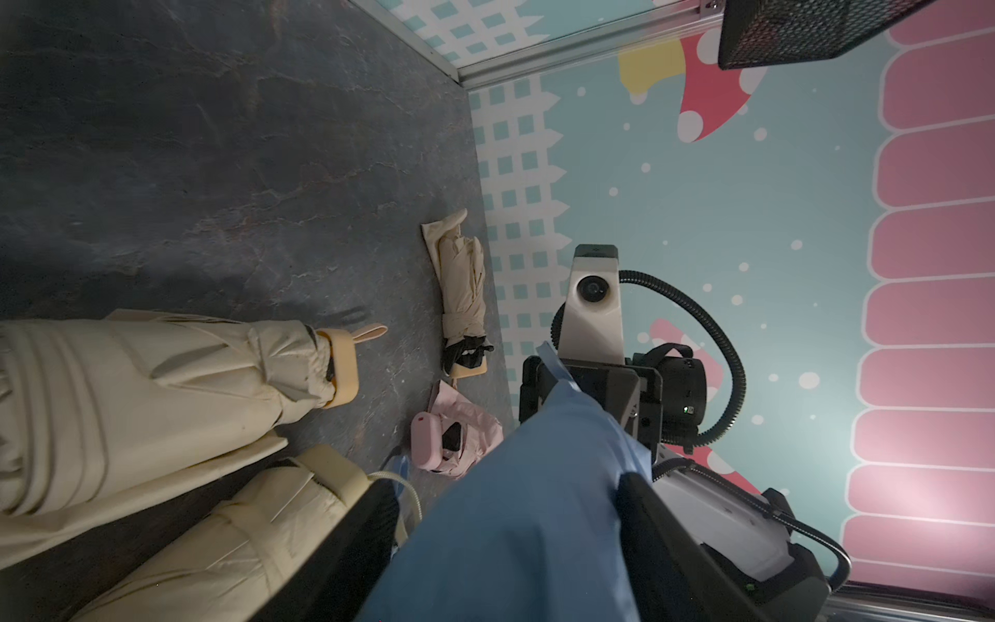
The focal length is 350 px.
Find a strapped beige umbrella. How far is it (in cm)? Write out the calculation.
Position in the image: (454, 251)
Opposite edges: (449, 216), (471, 369)
Size in the image = sqrt((471 - 449)**2 + (369 - 216)**2) = 155 px
Actual size ~ 19.5 cm
Depth = focal length * actual size / size in the image = 350 * 19.5 / 155 = 44.0 cm
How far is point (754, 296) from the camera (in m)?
0.606
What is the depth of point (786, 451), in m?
0.650
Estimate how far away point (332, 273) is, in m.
0.296
